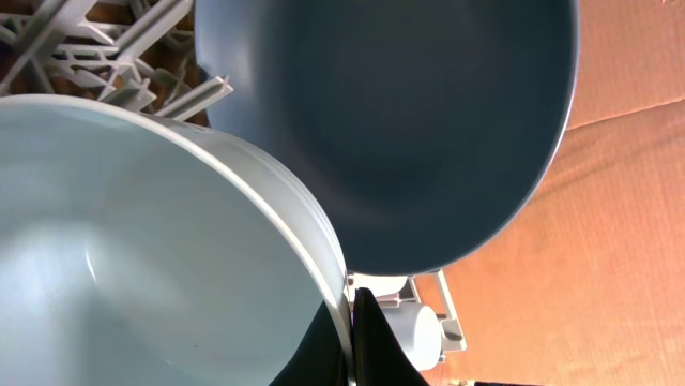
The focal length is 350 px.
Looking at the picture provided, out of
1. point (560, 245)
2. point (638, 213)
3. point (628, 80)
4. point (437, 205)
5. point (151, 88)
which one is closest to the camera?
point (437, 205)

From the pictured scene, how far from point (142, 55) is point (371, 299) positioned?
0.837 feet

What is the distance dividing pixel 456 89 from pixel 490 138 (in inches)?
1.21

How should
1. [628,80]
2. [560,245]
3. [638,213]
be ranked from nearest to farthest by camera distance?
1. [628,80]
2. [638,213]
3. [560,245]

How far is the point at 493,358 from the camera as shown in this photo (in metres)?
0.584

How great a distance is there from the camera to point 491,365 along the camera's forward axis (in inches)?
23.26

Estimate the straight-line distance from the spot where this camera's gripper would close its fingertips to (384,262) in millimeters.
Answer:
93

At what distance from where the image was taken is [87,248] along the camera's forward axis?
13.3cm

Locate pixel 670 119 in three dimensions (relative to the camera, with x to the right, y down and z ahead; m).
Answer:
(0.367, -0.079, 0.381)

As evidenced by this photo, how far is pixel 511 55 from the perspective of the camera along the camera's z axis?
14.6 centimetres

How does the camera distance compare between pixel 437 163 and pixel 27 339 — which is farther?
pixel 437 163

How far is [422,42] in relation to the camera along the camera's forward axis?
0.580 ft

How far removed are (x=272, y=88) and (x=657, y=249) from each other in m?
0.500

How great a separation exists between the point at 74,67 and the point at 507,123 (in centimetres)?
24.6

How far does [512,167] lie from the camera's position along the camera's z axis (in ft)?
0.482

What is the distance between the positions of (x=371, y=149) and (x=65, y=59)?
19.1 centimetres

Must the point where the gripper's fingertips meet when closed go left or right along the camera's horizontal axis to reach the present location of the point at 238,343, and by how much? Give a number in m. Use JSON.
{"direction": "left", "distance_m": 0.040}

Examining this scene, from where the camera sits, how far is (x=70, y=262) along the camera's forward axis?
0.131 metres

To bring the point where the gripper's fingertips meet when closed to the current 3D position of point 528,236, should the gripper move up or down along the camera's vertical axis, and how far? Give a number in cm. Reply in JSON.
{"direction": "down", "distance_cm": 2.9}

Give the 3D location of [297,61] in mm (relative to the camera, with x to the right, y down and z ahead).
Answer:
(-27, -82, 219)

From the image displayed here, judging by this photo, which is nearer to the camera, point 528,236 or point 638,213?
point 638,213

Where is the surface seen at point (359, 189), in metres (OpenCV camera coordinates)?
(0.012, -0.001, 0.218)

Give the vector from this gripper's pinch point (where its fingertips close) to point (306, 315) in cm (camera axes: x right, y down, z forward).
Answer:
(-1.1, 0.9, 2.8)

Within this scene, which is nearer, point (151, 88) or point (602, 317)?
point (151, 88)

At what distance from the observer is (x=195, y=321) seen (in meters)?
0.140

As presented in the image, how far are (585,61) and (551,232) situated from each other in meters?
0.220

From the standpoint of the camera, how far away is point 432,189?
18.4 cm
